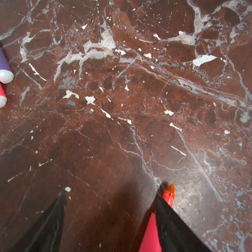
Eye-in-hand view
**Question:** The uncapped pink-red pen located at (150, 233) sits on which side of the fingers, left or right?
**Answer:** Right.

